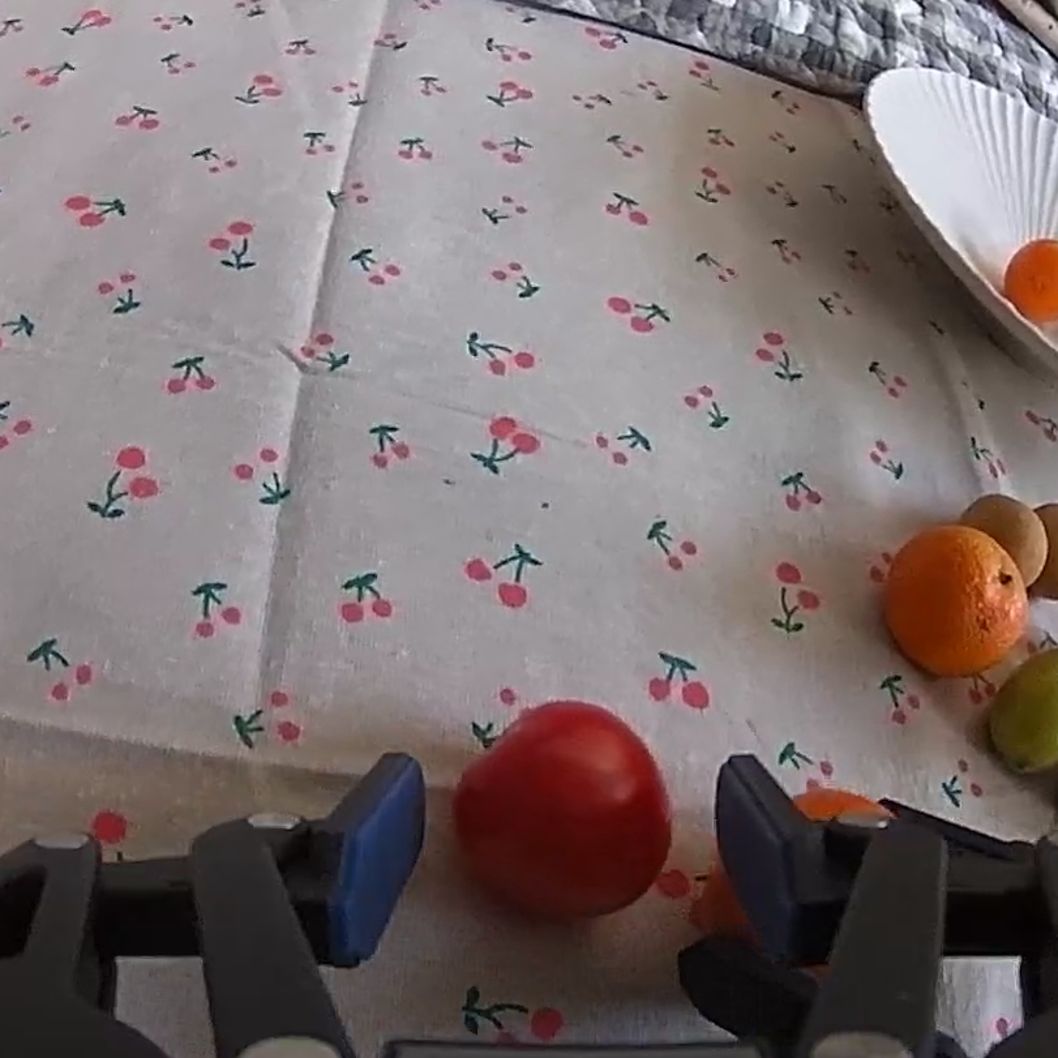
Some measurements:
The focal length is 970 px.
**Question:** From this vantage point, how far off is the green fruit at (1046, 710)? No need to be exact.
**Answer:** Maybe 8 inches.

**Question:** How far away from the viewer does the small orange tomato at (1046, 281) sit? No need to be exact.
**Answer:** It's 13 inches away.

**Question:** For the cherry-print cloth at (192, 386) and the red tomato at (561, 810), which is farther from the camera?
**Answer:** The cherry-print cloth is the farther one.

